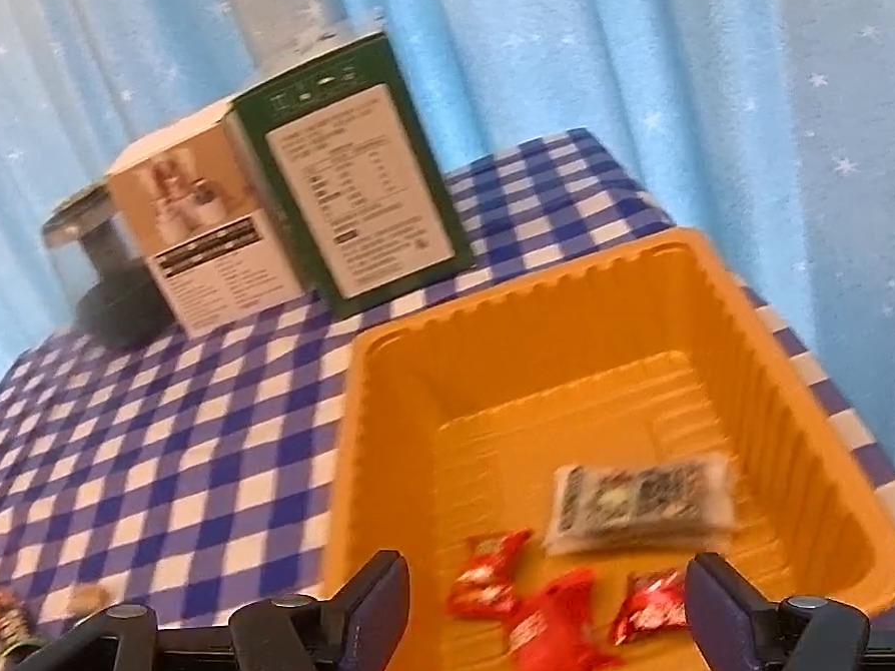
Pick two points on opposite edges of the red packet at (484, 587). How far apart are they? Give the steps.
Actual size ~ 4.1 cm
Opposite edges: (478, 617), (496, 533)
Apparent size = sqrt((496 - 478)**2 + (617 - 533)**2) = 86 px
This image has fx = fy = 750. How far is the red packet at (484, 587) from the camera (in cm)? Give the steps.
Distance = focal length * actual size / apparent size = 750 * 4.1 / 86 = 35.8 cm
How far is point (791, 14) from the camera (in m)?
0.718
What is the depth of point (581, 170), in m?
0.695
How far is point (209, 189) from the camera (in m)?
0.594
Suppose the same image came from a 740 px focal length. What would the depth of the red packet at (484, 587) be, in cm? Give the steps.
Distance = focal length * actual size / apparent size = 740 * 4.1 / 86 = 35.3 cm
